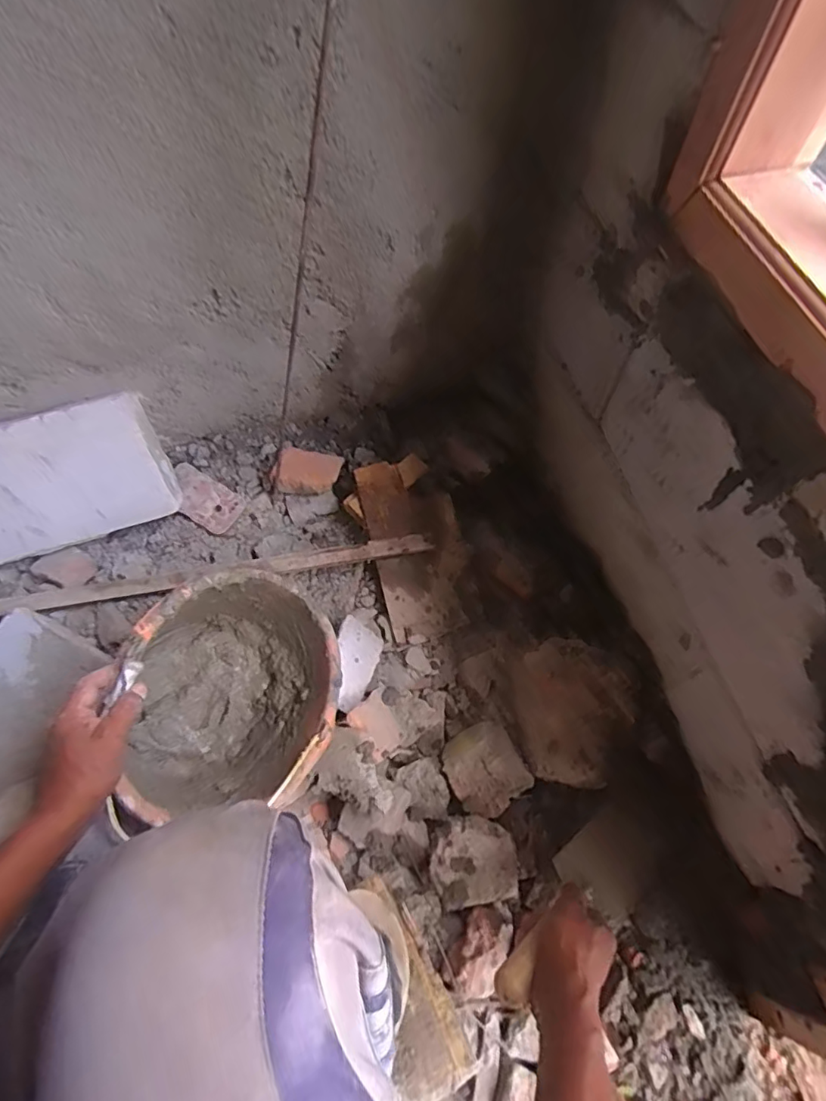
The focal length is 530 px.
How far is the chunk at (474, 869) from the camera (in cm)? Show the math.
Edges: (470, 815), (470, 908)
Real size ≈ 11.4 cm
Size in the image = 908 - 815 = 93 px
Depth = focal length · real size / size in the image = 530 · 11.4 / 93 = 65.0 cm
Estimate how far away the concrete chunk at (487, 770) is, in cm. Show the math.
Edges: (461, 731), (506, 808)
Real size ≈ 11.8 cm
Size in the image = √((506 - 461)² + (808 - 731)²) = 89 px
Depth = focal length · real size / size in the image = 530 · 11.8 / 89 = 70.3 cm
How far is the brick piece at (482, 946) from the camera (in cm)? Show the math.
Edges: (496, 905), (461, 997)
Real size ≈ 11.5 cm
Size in the image = √((496 - 461)² + (997 - 905)²) = 98 px
Depth = focal length · real size / size in the image = 530 · 11.5 / 98 = 62.2 cm
